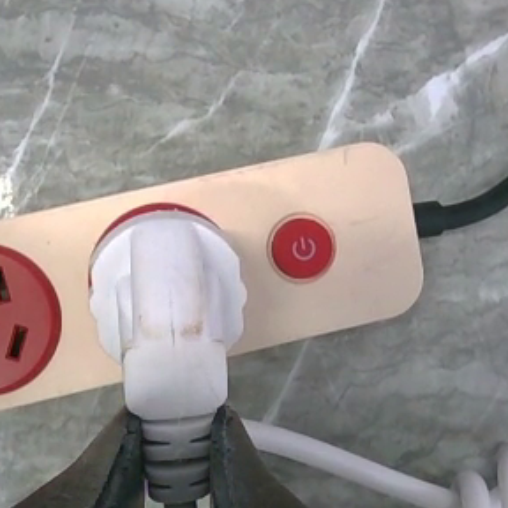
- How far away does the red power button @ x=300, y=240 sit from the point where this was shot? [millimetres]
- Around 174 millimetres.
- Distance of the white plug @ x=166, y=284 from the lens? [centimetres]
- 12.9 centimetres from the camera.
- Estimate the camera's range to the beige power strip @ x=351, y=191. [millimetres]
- The depth is 175 millimetres.
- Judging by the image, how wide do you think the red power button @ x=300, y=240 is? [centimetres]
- Around 1.6 centimetres, I'd say.
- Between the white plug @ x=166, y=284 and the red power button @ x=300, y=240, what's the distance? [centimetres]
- roughly 5.6 centimetres
